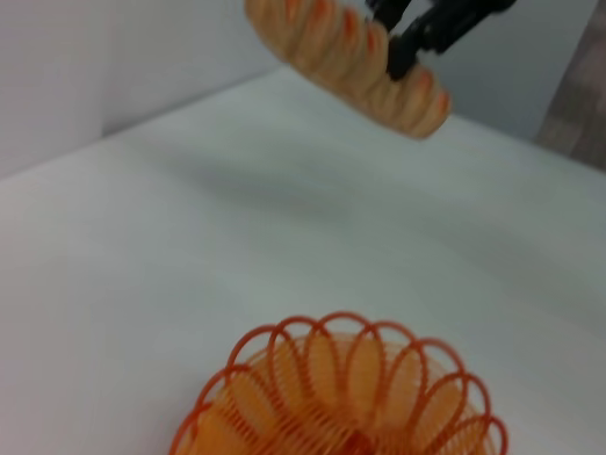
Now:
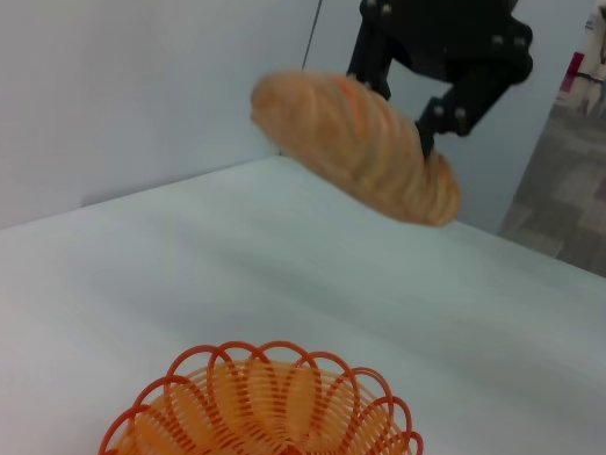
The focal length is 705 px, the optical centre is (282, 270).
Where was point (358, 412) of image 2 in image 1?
[426, 388]
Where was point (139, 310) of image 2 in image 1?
[178, 265]
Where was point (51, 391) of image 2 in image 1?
[97, 372]
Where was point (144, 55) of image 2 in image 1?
out of view
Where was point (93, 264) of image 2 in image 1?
[122, 209]
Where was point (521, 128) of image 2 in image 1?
[566, 23]
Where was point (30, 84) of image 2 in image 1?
[41, 7]
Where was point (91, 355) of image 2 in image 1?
[133, 324]
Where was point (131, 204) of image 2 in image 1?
[154, 132]
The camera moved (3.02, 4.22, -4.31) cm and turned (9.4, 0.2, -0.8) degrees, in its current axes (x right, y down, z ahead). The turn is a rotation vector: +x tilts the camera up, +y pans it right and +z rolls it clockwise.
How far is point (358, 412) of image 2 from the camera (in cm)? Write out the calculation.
Match in image 1: (426, 388)
Lens distortion: small
Without the rotation = (426, 388) rotated by (-9.4, -0.2, 0.8) degrees = (427, 513)
Shift in y = 513 - 412 = 101 px
Pixels from centre = 513 - 270 = 243 px
Depth = (focal length × move down - pixels from centre × move ahead) / shift = (705 × 4.22 - 243 × (-4.31)) / 101 = (2975.1 - (-1047.33)) / 101 = 4022.43 / 101 = 39.8 cm
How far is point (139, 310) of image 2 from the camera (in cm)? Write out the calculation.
Match in image 1: (178, 265)
Lens distortion: small
Without the rotation = (178, 265) rotated by (-9.4, -0.2, 0.8) degrees = (173, 380)
Shift in y = 380 - 310 = 70 px
Pixels from centre = 380 - 270 = 110 px
Depth = (focal length × move down - pixels from centre × move ahead) / shift = (705 × 4.22 - 110 × (-4.31)) / 70 = (2975.1 - (-474.1)) / 70 = 3449.2 / 70 = 49.3 cm
